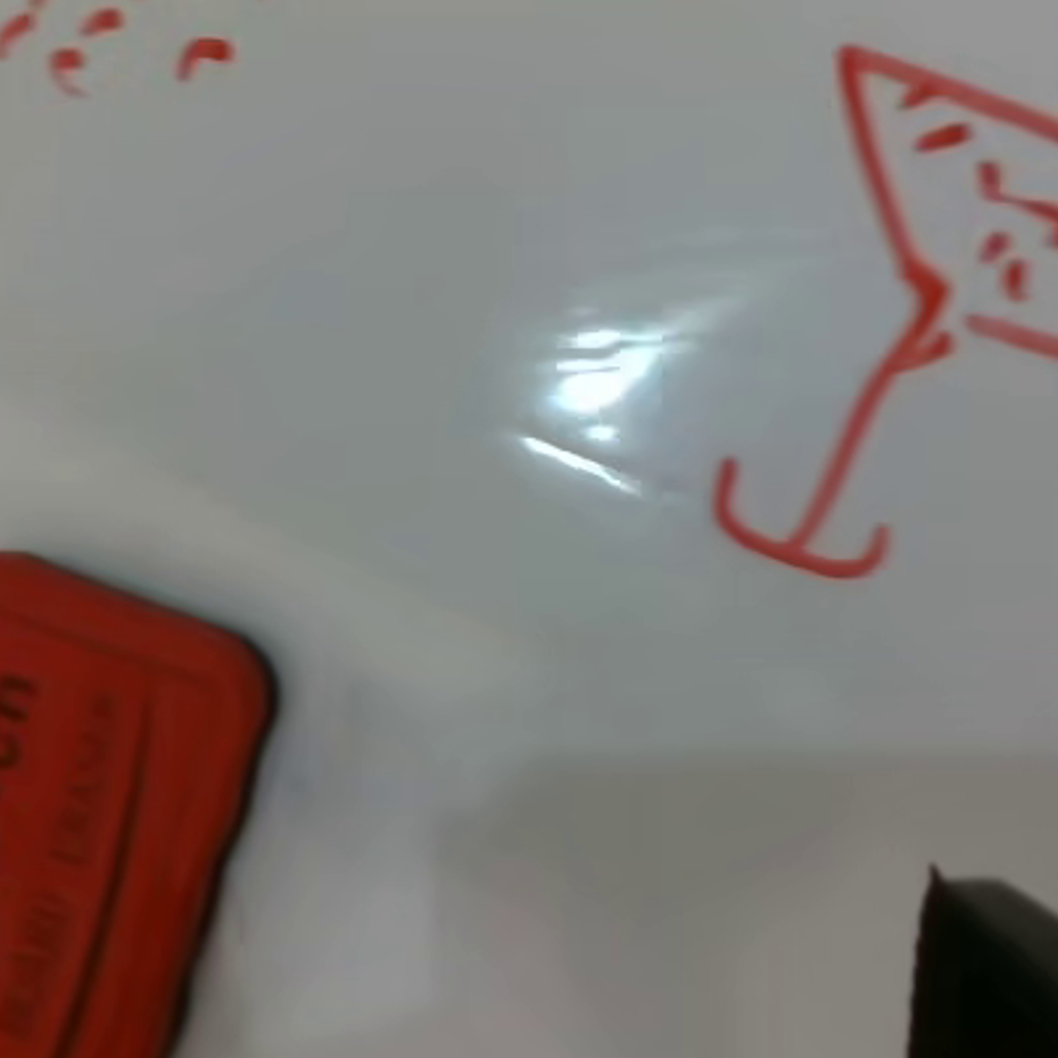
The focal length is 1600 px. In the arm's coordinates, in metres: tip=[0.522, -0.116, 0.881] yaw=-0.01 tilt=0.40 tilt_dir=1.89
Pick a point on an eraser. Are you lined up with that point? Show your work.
Eraser: pixel (22, 895)
Where the gripper would land: (435, 729)
Gap right in the image ≈ -0.065 m
Gap up in the image ≈ -0.025 m
Image right, in the arm's axes = (cos(yaw), sin(yaw)) = (cos(-0.01), sin(-0.01)) = (1.000, -0.010)
Image up, in the arm's axes = (-sin(yaw), cos(yaw)) = (0.010, 1.000)
Move = gap right * image right + gap up * image up = -0.065 * (1.000, -0.010) + (-0.025) * (0.010, 1.000) = (-0.065, -0.024) m
Target = tip + move = (0.522, -0.116) + (-0.065, -0.024) = (0.457, -0.140) m
Length of the move = sqrt((-0.065)^2 + (-0.024)^2) = 0.069 m
Lined up (within 0.02 m)? 0.069 >= 0.02, so no
